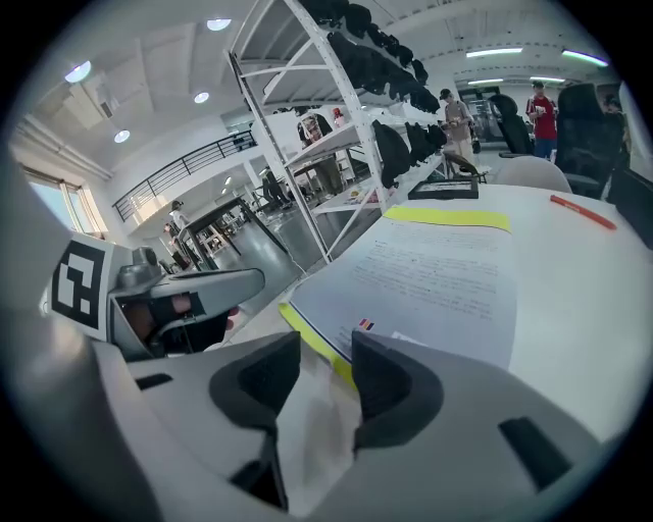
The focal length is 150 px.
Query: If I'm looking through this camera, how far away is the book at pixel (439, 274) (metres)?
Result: 0.13 metres
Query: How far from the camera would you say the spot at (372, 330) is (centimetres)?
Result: 12 centimetres
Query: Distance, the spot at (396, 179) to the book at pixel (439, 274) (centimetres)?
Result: 59 centimetres
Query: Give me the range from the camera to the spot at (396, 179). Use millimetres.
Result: 568 millimetres
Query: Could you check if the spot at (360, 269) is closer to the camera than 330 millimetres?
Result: yes
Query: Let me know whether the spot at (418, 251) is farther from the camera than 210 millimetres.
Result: no
